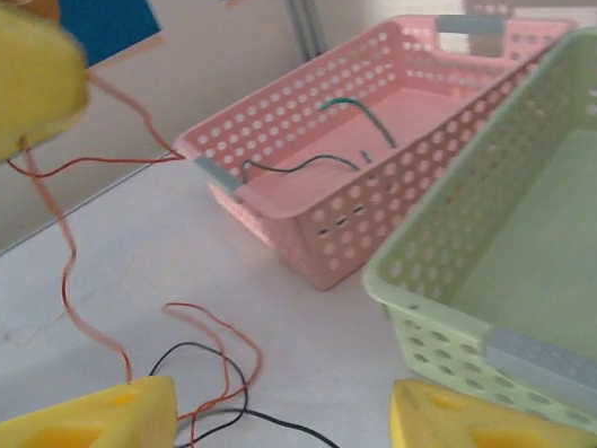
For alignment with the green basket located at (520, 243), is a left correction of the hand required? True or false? False.
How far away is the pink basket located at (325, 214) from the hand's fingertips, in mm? The pink basket located at (325, 214) is 198 mm away.
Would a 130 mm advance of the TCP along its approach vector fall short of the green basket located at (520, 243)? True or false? True.
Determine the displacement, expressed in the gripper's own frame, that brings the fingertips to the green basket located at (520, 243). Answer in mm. The hand-frame displacement from the fingertips to the green basket located at (520, 243) is 161 mm right, 63 mm down and 197 mm forward.
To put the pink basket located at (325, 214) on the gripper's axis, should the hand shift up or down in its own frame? To aim directly at the pink basket located at (325, 214), the end effector must shift, in its own frame, down.
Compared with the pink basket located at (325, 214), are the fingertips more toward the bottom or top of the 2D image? The fingertips are nearer the bottom of the 2D image than the pink basket located at (325, 214).
